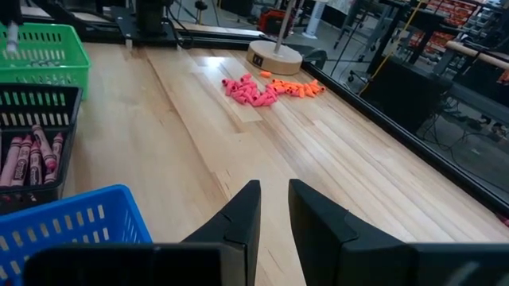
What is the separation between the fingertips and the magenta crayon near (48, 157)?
25.6 cm.
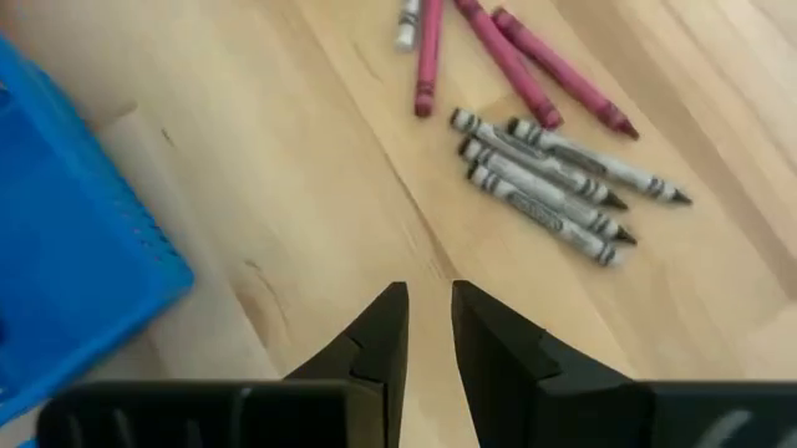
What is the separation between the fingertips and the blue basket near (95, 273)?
16.5 cm.
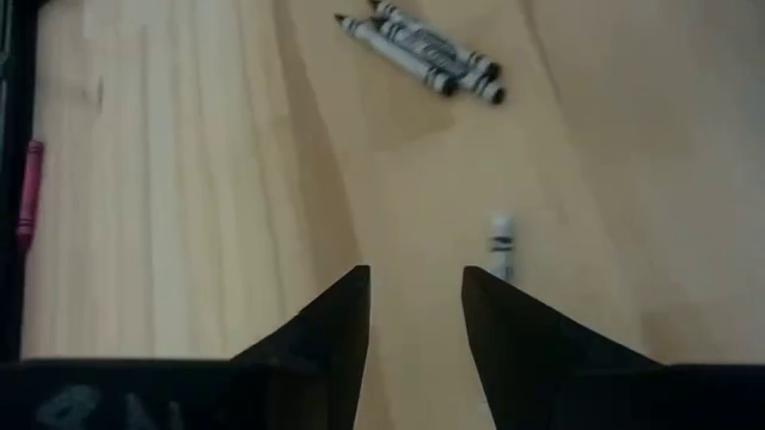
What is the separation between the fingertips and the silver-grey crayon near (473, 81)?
12.0 cm.
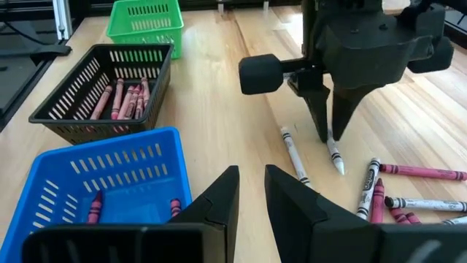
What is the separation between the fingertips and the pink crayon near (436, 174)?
23.2 cm.
